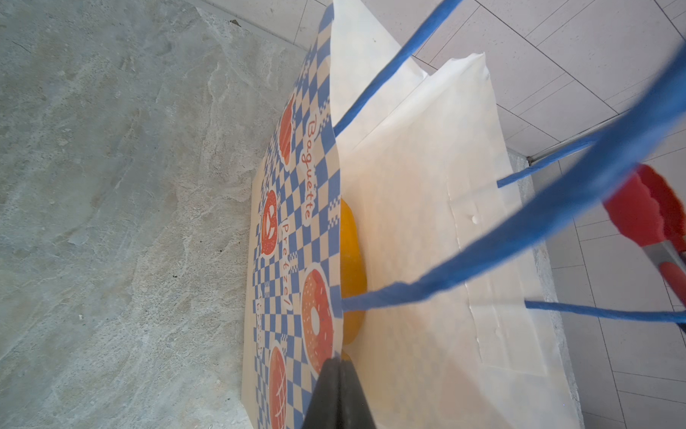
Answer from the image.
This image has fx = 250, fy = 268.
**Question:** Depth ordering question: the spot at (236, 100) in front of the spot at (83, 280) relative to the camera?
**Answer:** no

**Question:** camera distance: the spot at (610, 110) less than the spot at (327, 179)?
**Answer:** no

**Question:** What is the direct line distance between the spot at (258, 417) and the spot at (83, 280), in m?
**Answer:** 0.234 m

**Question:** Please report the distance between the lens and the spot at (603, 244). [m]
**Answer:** 0.697 m

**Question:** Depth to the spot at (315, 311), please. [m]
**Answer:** 0.113 m

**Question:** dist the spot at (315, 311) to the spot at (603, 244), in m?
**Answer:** 0.922 m

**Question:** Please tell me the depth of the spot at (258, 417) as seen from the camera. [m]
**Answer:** 0.198 m

